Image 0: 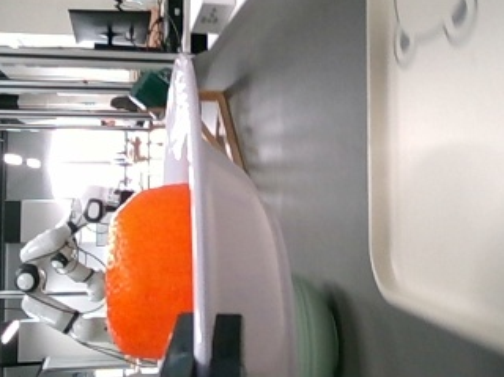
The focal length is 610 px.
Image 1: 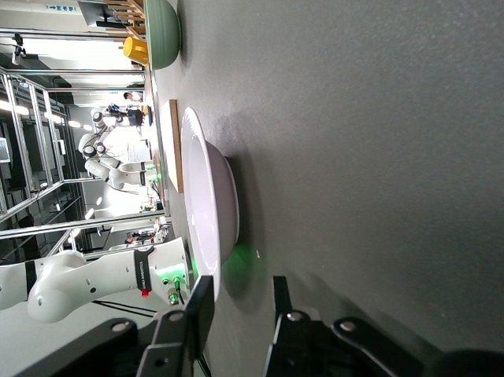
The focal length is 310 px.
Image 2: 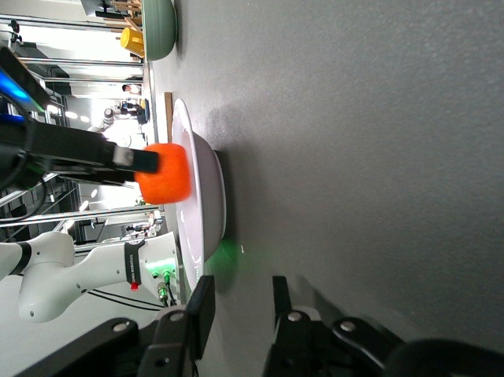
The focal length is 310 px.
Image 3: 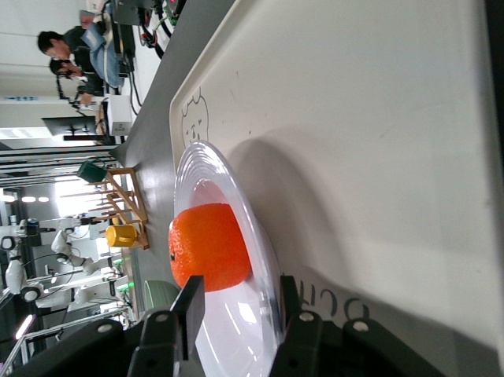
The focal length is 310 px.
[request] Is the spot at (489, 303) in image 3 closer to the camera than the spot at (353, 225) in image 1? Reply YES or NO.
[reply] YES
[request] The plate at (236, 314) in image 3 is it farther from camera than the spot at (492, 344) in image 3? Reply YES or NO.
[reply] YES
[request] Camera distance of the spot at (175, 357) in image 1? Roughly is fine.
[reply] 0.09 m
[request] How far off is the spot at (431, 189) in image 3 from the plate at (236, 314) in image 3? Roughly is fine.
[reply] 0.22 m
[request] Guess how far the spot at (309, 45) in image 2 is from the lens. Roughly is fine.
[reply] 0.14 m
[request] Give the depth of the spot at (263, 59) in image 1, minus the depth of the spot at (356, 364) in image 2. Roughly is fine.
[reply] 0.11 m
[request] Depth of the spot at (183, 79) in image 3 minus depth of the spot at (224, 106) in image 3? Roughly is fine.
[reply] 0.13 m
